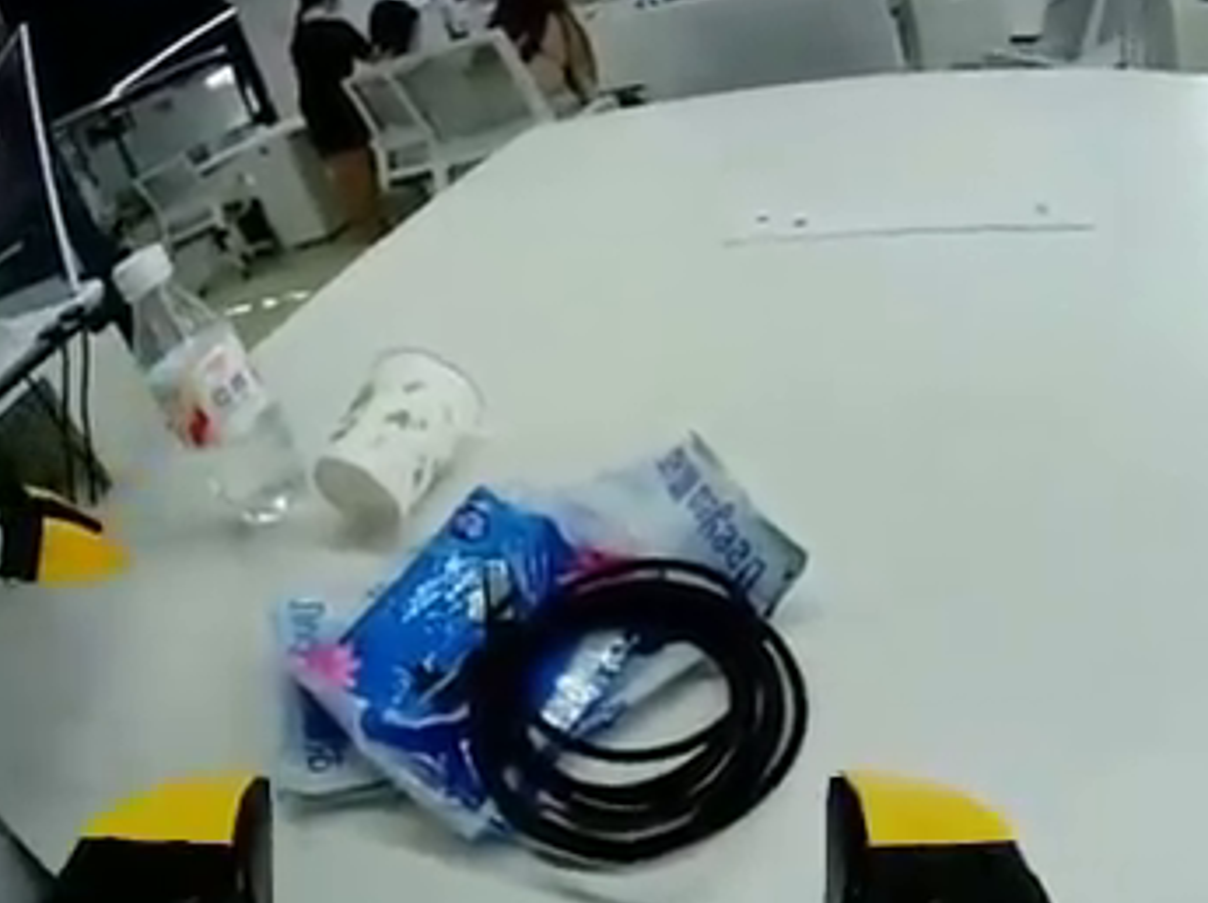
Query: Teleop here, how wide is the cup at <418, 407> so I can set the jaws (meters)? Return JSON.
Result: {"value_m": 0.059}
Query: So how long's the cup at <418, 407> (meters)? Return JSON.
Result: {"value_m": 0.097}
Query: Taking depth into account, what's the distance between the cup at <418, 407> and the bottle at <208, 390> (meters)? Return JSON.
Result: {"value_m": 0.120}
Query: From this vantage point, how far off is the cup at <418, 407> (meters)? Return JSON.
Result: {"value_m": 0.381}
